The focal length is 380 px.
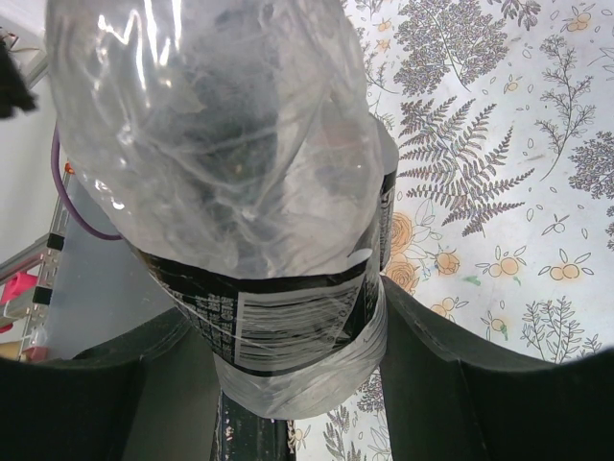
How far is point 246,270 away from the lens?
0.265 ft

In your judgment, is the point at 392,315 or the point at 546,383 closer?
the point at 546,383

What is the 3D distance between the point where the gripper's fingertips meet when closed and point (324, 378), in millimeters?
43

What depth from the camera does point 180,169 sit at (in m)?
0.072

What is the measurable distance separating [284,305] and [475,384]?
44 mm

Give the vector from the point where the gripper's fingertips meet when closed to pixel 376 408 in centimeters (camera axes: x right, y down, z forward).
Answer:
(5.4, 11.4, 13.8)

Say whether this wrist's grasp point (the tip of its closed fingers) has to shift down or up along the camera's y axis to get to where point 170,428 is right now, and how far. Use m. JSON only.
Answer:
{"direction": "down", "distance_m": 0.021}

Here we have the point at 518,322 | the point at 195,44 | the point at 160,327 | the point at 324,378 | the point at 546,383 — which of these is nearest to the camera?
the point at 546,383

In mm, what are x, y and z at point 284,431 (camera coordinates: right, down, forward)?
(-20, 175, 334)

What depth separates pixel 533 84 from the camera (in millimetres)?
304

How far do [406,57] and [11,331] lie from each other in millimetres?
842

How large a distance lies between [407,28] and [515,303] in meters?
0.311

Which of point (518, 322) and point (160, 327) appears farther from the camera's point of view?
point (518, 322)

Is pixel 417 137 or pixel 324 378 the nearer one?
pixel 324 378

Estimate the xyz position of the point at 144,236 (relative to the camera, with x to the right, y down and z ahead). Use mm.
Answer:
(-33, 0, 77)

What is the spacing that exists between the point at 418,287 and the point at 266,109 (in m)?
0.257

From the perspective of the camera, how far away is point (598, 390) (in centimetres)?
3.7

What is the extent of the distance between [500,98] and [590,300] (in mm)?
177

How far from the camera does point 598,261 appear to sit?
0.789 feet

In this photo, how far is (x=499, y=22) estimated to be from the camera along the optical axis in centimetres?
34.2

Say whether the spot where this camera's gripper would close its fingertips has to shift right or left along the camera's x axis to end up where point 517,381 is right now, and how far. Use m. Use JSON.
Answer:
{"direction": "right", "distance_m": 0.027}

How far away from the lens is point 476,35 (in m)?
0.352

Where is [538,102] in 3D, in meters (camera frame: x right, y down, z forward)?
(0.184, -0.106, 0.297)

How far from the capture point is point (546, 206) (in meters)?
0.269

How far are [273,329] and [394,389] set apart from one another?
0.042m

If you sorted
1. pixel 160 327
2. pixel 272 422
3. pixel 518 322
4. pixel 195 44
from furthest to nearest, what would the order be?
1. pixel 272 422
2. pixel 518 322
3. pixel 160 327
4. pixel 195 44

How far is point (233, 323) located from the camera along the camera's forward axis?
9.0 centimetres
